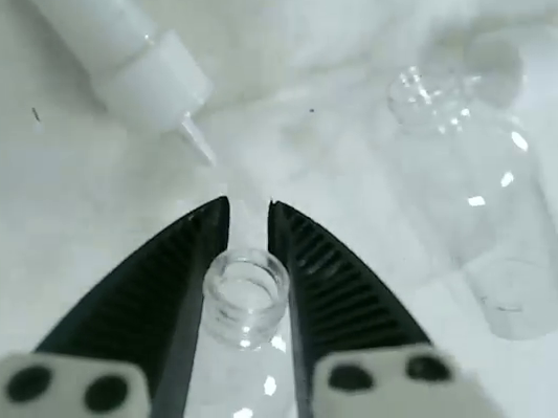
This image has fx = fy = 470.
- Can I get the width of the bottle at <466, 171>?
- roughly 52 mm
